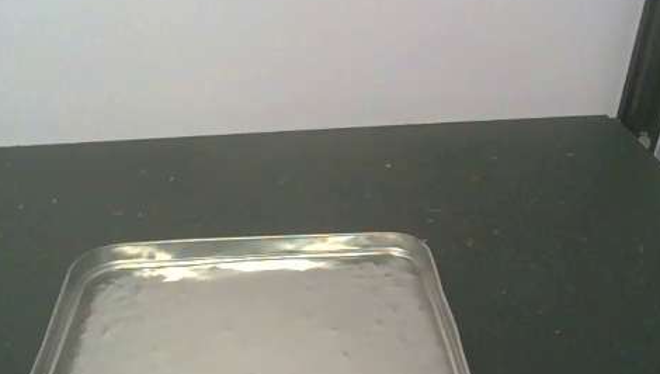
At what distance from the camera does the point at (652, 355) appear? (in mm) 267mm.
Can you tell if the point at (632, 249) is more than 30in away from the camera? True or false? False.
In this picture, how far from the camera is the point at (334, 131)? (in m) 0.479m.
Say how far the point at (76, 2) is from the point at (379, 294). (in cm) 30.7cm.
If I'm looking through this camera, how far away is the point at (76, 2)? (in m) 0.452m.
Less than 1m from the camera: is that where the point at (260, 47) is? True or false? True.
